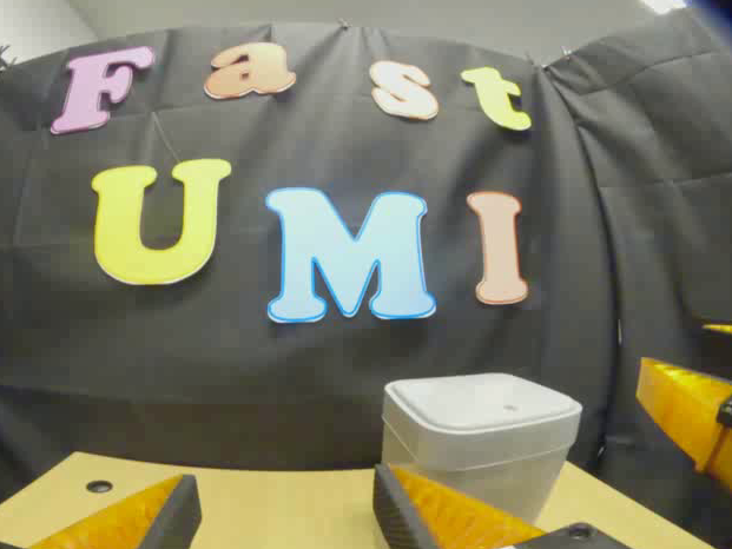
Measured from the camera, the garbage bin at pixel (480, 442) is 37 centimeters away.
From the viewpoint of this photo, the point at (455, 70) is 118 centimeters away.
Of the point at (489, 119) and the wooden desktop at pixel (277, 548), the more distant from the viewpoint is the point at (489, 119).
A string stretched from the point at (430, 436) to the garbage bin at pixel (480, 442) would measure 6 centimeters.
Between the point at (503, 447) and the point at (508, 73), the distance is 151 centimeters.
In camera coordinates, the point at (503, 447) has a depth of 38 centimeters.
